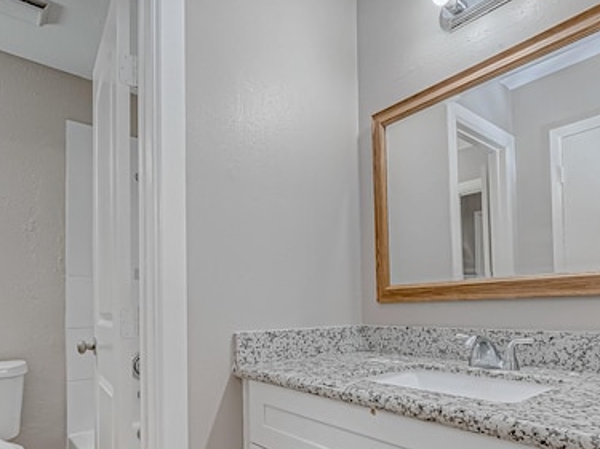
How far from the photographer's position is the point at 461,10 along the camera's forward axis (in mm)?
1434

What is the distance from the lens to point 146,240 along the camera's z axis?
4.06ft

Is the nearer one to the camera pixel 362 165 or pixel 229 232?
pixel 229 232

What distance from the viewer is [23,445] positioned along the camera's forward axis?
7.58ft

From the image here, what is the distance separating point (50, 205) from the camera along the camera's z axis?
256cm

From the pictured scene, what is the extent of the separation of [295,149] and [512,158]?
70cm

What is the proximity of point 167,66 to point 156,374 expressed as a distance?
837 millimetres

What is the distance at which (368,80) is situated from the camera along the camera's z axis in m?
1.78

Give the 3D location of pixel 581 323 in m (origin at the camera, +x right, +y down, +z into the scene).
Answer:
(0.72, 0.25, 1.09)

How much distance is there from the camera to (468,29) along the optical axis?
1447 mm

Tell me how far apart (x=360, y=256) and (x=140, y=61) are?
968 mm

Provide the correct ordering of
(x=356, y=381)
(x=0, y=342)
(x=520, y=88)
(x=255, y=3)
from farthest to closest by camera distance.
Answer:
1. (x=0, y=342)
2. (x=255, y=3)
3. (x=520, y=88)
4. (x=356, y=381)

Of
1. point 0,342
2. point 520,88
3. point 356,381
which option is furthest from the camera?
point 0,342

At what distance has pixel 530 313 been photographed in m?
1.19

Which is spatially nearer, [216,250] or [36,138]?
[216,250]

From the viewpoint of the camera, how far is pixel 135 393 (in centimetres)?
129

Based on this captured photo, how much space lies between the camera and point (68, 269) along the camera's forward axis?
8.38 feet

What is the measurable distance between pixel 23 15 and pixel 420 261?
2.08 m

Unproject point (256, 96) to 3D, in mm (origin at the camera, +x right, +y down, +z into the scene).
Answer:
(-133, -404, 1507)

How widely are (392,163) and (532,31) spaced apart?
23.0 inches

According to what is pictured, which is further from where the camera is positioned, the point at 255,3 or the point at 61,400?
the point at 61,400

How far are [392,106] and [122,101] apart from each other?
89 cm

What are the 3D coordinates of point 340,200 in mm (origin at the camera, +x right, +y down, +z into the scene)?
(154, -84, 1691)
